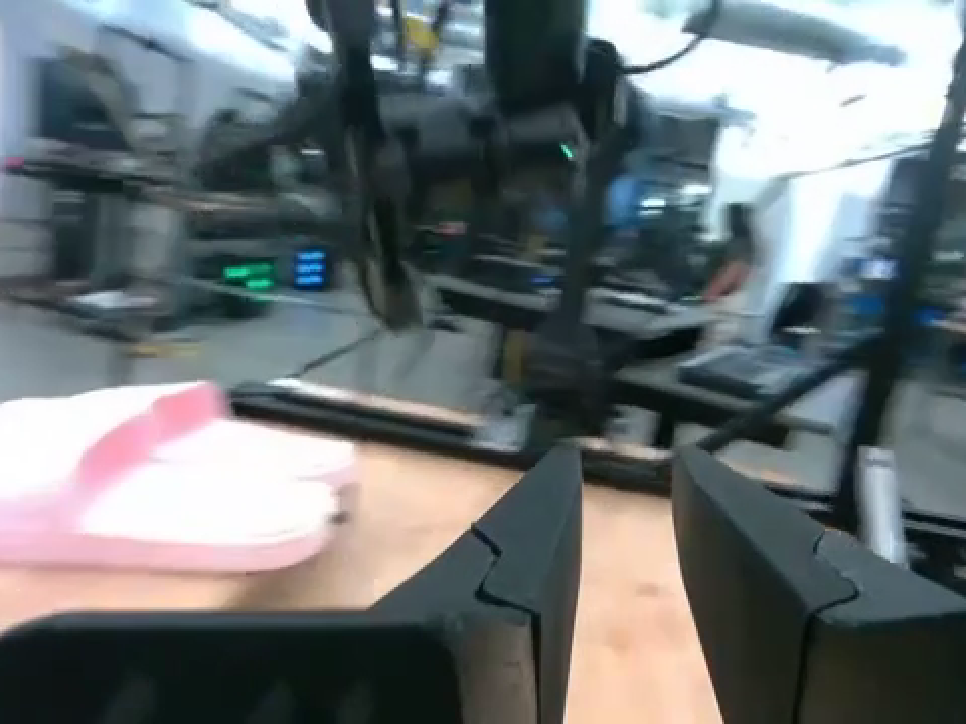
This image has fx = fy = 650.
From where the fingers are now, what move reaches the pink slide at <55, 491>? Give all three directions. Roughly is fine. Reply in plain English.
To land the fingertips on the pink slide at <55, 491>, translate the gripper 29 cm to the left, 12 cm down and 20 cm forward.

